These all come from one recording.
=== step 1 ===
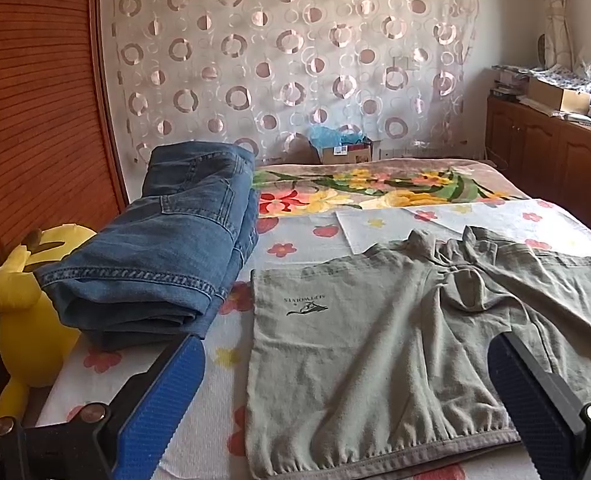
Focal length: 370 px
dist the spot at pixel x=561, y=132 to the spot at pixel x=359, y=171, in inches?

40.9 inches

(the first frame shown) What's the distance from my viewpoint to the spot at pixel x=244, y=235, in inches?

The depth is 16.1 inches.

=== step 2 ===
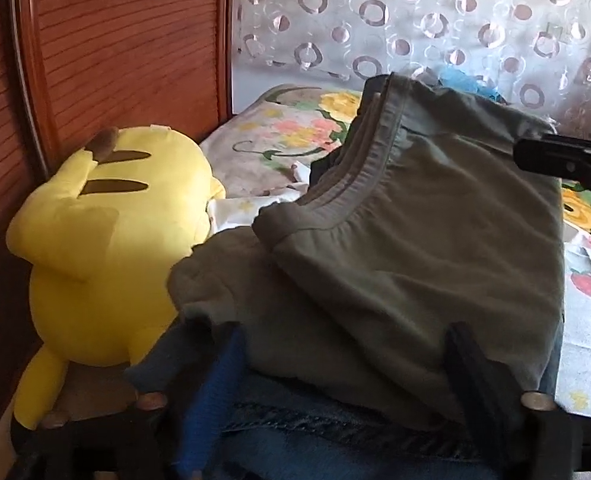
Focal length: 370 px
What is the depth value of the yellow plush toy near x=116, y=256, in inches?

Its depth is about 13.0 inches.

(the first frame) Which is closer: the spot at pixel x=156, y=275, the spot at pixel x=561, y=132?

It looks like the spot at pixel x=156, y=275 is nearer.

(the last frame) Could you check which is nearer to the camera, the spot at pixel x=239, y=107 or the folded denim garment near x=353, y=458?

The folded denim garment near x=353, y=458 is closer.

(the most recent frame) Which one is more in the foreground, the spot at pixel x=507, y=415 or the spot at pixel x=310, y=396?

That's the spot at pixel x=507, y=415.

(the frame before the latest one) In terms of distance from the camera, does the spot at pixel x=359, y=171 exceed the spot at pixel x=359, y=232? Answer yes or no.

yes

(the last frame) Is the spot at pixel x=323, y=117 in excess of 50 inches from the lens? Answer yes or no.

no

